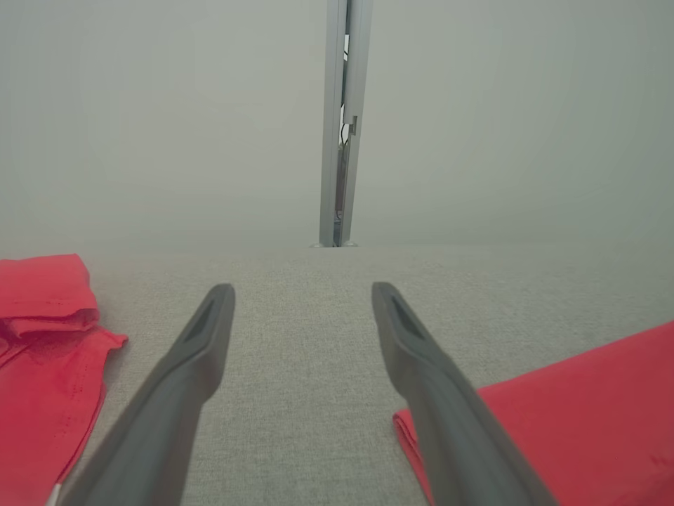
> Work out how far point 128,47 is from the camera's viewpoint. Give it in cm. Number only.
54.6
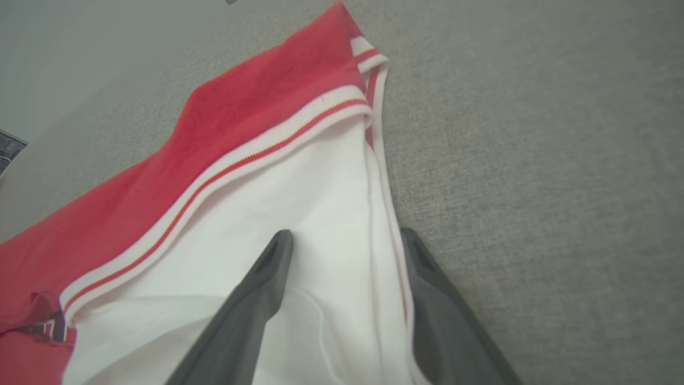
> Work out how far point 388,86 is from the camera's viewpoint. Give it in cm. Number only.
12.7
